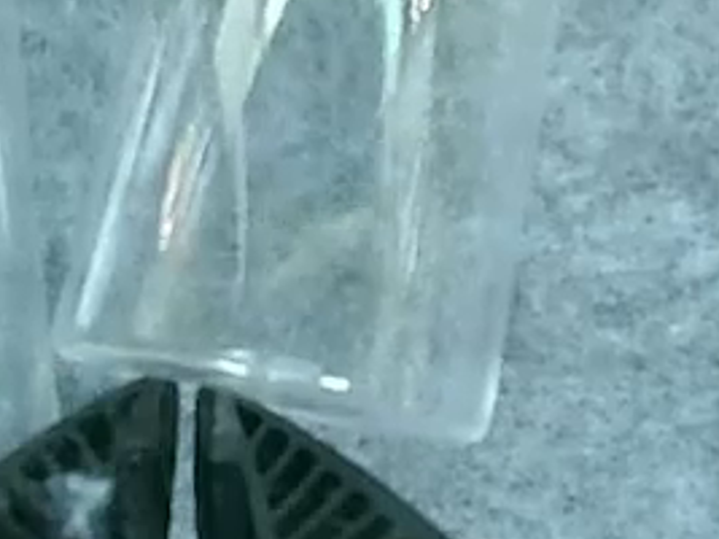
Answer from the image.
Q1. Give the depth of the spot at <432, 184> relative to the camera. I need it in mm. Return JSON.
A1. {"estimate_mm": 140}

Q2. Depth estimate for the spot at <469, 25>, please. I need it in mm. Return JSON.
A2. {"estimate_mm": 142}

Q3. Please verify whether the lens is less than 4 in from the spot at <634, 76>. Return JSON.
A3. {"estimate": false}

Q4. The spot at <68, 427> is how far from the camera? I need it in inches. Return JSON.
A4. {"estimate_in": 4.3}

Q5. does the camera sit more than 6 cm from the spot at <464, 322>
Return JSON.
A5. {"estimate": true}

